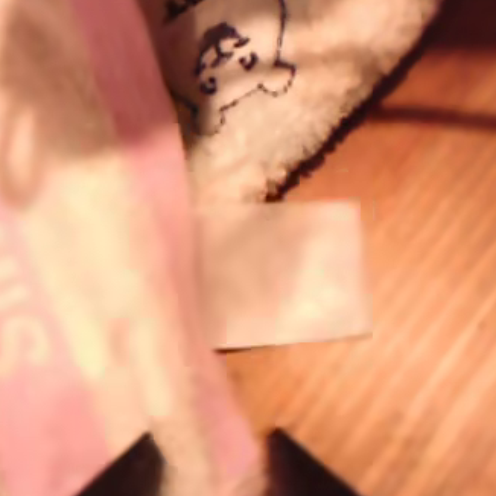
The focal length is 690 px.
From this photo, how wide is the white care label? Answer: 3.3 centimeters
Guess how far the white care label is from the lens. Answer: 14.2 centimeters
